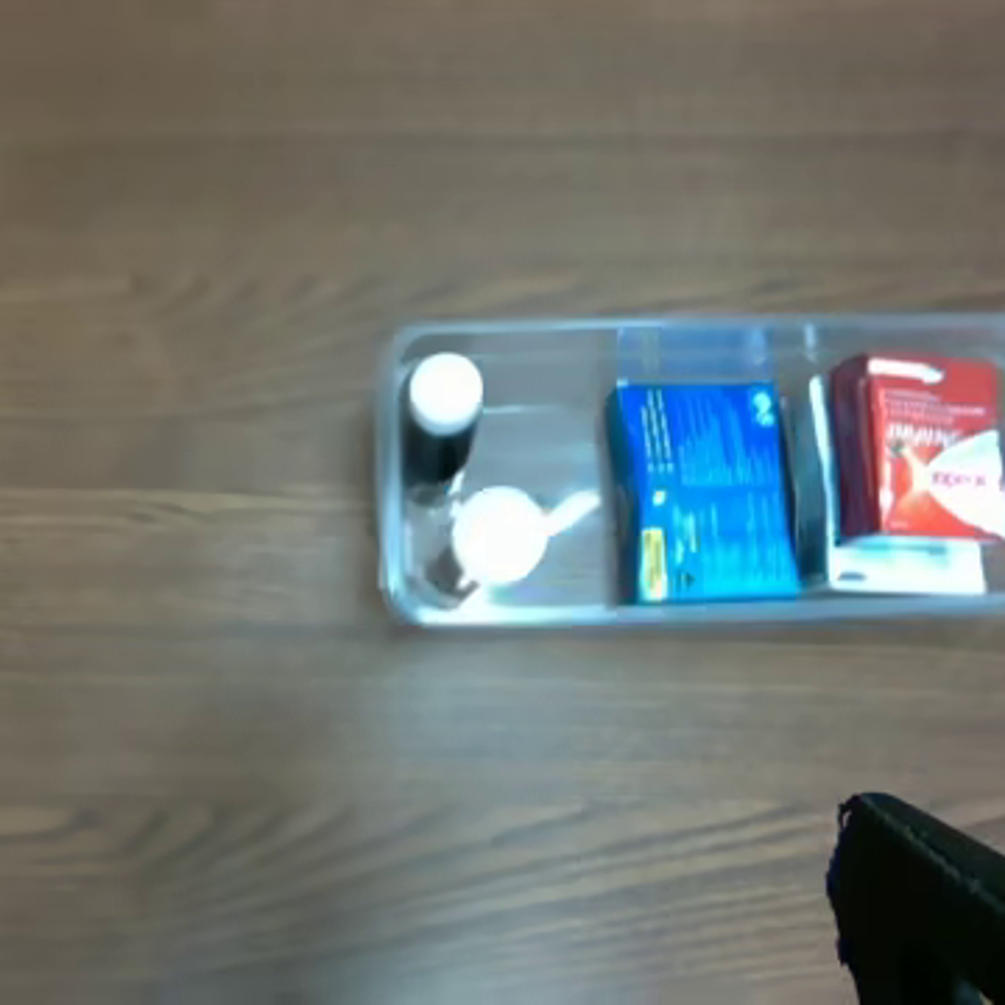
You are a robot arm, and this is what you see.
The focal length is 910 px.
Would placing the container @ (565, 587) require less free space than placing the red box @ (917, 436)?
No
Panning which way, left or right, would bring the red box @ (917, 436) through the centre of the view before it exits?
Right
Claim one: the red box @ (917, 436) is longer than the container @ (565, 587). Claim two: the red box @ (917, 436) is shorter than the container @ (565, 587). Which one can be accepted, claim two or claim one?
Claim two
